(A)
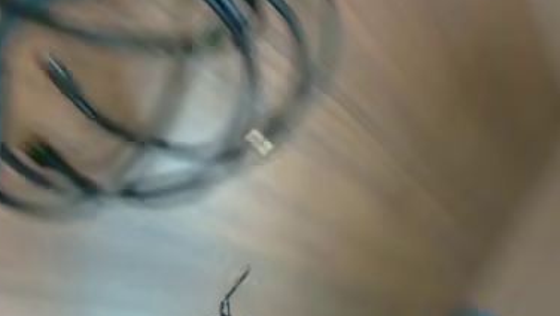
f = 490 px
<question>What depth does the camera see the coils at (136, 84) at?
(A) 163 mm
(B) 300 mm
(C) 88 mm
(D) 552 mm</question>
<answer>(B)</answer>
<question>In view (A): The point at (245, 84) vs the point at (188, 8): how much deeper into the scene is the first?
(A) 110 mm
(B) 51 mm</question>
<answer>(B)</answer>
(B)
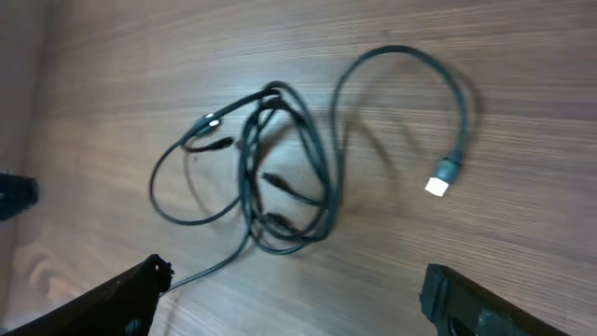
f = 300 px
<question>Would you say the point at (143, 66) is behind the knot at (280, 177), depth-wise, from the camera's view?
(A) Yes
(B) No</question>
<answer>(A)</answer>
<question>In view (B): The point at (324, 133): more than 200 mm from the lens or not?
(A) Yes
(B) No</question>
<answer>(A)</answer>
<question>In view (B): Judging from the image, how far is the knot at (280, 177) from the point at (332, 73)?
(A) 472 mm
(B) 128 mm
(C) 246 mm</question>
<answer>(B)</answer>
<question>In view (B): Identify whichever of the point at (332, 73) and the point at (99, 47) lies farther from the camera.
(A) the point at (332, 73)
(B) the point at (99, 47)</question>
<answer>(B)</answer>
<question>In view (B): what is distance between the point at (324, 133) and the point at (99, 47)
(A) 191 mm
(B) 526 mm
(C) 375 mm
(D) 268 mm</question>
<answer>(B)</answer>
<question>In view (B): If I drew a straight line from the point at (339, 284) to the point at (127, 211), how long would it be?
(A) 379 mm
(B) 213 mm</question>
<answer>(A)</answer>
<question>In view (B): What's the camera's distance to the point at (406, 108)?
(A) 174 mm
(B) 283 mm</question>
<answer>(B)</answer>
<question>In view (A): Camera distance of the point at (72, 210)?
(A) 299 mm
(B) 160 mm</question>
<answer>(A)</answer>
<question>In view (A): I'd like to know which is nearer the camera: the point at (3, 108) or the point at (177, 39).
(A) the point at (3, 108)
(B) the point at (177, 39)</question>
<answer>(A)</answer>
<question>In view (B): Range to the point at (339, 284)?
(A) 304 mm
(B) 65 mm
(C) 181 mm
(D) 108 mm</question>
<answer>(A)</answer>
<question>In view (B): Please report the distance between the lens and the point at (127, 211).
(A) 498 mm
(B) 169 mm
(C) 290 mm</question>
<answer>(A)</answer>
